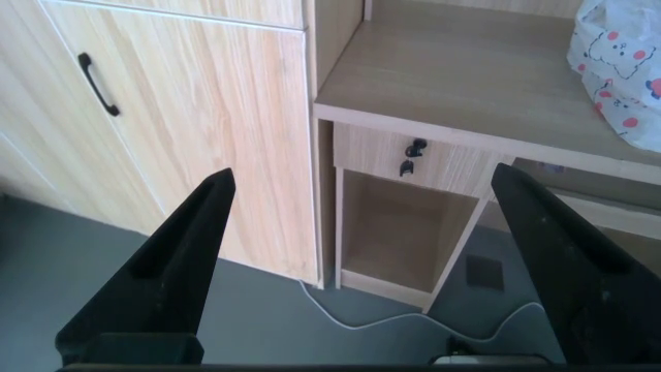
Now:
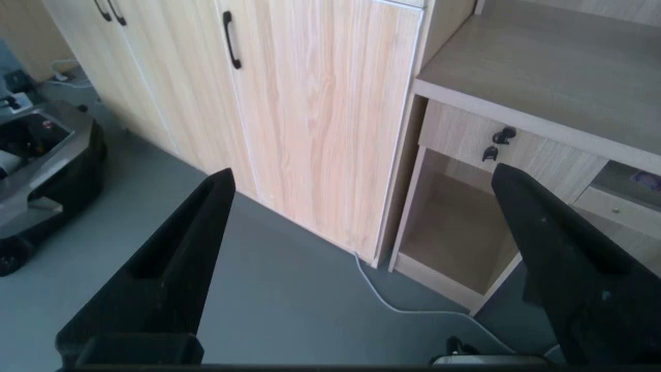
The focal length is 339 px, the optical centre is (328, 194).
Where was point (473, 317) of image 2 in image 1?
[426, 314]
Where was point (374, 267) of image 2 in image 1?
[321, 288]
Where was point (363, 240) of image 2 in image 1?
[302, 266]
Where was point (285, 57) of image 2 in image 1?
[167, 96]
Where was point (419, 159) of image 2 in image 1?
[339, 180]
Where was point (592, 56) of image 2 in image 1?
[481, 51]
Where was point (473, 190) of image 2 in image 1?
[402, 188]
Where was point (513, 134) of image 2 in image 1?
[424, 145]
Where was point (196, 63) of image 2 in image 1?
[65, 114]
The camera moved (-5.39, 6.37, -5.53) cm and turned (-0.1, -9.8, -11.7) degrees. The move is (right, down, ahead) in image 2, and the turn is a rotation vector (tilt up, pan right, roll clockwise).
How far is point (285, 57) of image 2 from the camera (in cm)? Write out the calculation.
In image 1: (167, 96)
Lens distortion: small
Without the rotation = (167, 96) rotated by (0.1, 9.8, 11.7) degrees = (254, 78)
Parallax in x = 254 − 285 = -31 px
Pixels from centre = 254 − 328 = -74 px
Depth = (focal length × move right − pixels from centre × move ahead) ÷ parallax = (339 × (-5.39) − (-74) × (-5.53)) ÷ (-31) = (-1827.21 − 409.22) ÷ (-31) = -2236.43 ÷ (-31) = 72.1 cm
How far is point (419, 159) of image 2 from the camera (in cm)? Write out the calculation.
In image 1: (339, 180)
Lens distortion: small
Without the rotation = (339, 180) rotated by (0.1, 9.8, 11.7) degrees = (400, 188)
Parallax in y = 188 − 159 = 29 px
Pixels from centre = 188 − 194 = -6 px
Depth = (focal length × move down − pixels from centre × move ahead) ÷ parallax = (339 × 6.37 − (-6) × (-5.53)) ÷ 29 = (2159.43 − 33.18) ÷ 29 = 2126.25 ÷ 29 = 73.3 cm
